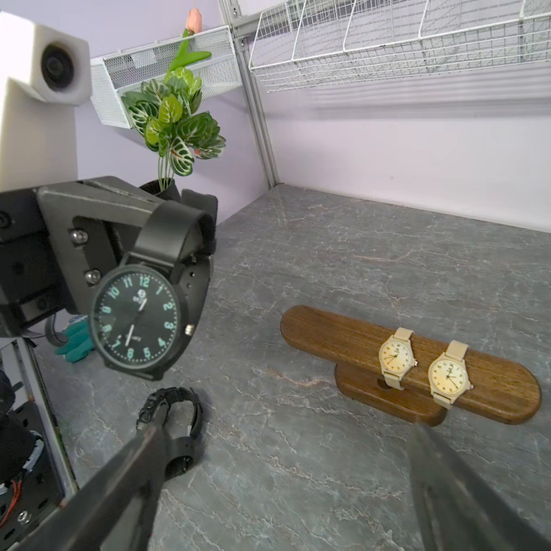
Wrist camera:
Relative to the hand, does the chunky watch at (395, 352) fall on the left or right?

right

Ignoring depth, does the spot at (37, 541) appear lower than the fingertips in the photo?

yes

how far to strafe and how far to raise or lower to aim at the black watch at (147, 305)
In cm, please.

left by 5.5 cm and up by 2.0 cm

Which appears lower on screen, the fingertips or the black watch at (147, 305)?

the fingertips

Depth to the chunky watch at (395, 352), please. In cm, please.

30.4 cm

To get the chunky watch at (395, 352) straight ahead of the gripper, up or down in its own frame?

down

